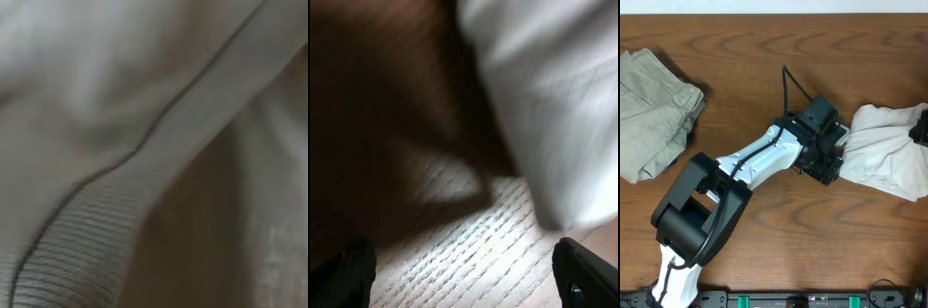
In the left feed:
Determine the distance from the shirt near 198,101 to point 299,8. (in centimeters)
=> 3.1 cm.
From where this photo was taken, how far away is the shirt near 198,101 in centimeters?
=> 15.0 cm.
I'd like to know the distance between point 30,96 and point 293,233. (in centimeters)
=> 7.3 cm.
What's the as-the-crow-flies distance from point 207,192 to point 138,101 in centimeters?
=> 3.4 cm.
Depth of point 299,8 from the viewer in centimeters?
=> 15.3 cm.
